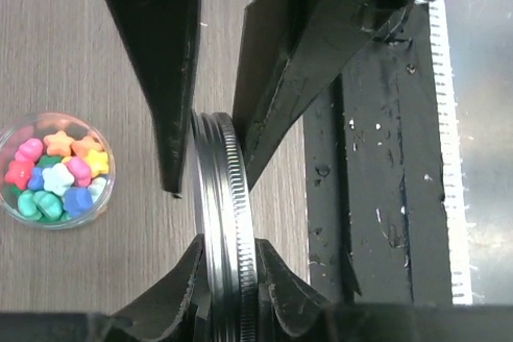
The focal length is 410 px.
one of the candies - width (metres): 0.074
greater camera distance (the candies, the table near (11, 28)): table
